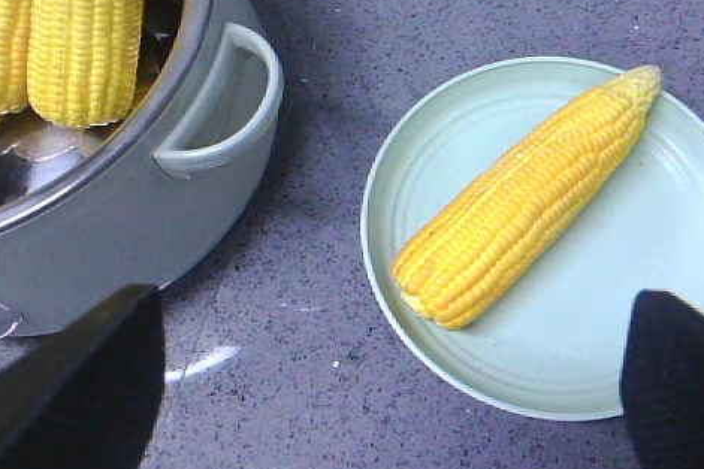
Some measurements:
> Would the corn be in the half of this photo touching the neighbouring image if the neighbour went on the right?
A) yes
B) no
A
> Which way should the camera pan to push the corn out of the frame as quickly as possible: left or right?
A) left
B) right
A
